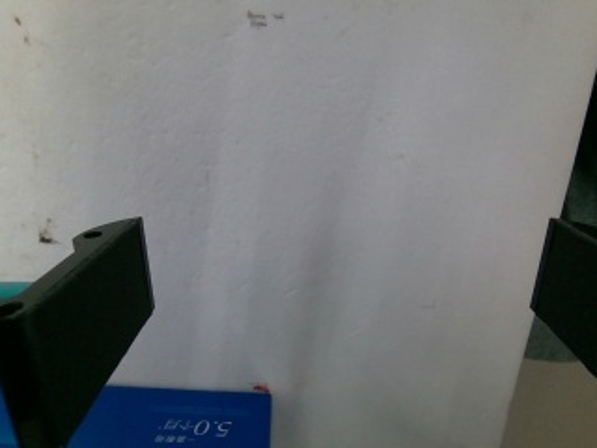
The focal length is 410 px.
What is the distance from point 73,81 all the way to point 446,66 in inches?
6.74

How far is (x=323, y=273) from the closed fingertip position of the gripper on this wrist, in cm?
9.9

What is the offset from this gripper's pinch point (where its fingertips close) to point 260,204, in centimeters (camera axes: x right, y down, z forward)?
(-3.1, -1.7, 8.8)

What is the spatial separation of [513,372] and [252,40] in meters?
0.23

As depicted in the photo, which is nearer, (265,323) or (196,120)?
(196,120)

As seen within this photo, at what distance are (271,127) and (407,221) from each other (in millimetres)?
82

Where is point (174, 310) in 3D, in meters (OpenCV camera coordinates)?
(-0.065, 0.045, 0.213)

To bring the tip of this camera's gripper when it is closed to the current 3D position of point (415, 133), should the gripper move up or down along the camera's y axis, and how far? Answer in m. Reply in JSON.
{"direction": "up", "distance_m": 0.051}

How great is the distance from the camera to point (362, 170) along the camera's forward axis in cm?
19.9

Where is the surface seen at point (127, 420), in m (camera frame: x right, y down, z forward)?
(-0.083, 0.096, 0.198)

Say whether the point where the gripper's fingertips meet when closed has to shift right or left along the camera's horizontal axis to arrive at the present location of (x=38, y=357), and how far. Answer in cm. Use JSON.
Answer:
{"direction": "left", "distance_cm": 5.1}

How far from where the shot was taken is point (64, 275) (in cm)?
7.0

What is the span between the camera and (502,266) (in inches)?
8.42

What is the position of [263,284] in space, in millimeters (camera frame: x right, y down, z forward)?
(-18, 32, 211)

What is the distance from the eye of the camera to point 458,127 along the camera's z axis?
0.20 m

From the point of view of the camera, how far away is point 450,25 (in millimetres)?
183

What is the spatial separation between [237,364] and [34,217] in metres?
0.13

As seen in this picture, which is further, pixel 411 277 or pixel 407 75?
pixel 411 277

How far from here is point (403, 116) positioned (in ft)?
0.63

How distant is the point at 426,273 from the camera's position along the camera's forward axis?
21.3 centimetres

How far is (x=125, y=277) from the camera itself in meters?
0.09

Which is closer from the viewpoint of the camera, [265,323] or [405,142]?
[405,142]

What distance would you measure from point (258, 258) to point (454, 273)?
4.09 inches

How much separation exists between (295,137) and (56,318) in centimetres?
14.5

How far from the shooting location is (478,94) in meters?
0.19
